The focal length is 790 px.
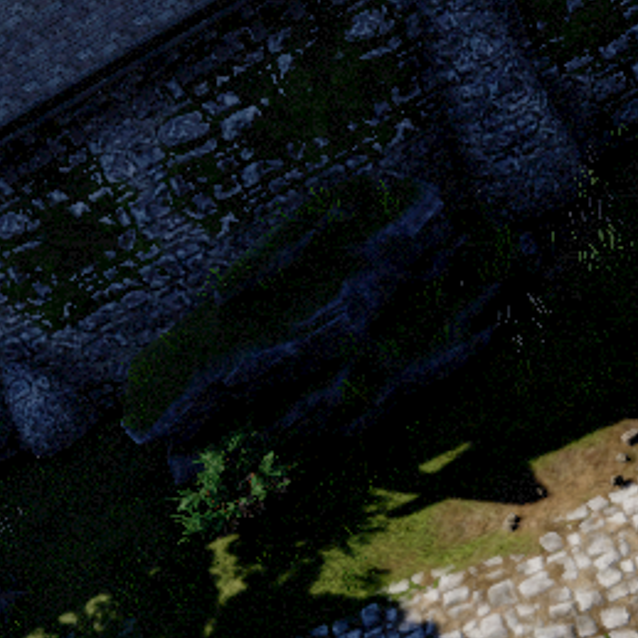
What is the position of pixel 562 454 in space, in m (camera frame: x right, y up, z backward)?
(3.82, -2.11, -12.37)

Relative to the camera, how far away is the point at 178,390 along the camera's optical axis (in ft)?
52.8

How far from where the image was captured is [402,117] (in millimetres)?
19213

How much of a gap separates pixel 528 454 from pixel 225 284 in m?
7.22

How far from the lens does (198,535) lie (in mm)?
14870

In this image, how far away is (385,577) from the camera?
1197 centimetres

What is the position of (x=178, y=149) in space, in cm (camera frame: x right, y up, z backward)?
(-345, 420, -1930)

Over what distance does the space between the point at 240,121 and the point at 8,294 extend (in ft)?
25.5

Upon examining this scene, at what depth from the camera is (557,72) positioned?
744 inches

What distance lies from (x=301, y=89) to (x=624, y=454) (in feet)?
37.5

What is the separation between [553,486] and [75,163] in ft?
44.7

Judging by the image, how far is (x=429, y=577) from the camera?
37.9 feet

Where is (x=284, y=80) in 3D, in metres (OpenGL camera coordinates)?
(-0.82, 5.70, -18.65)

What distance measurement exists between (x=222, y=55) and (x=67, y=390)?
10220 millimetres

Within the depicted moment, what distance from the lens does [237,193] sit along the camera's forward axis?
19.9 m

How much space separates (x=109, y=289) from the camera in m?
21.0

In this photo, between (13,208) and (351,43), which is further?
(13,208)

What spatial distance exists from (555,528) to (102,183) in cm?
1371

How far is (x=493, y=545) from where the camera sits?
37.6ft
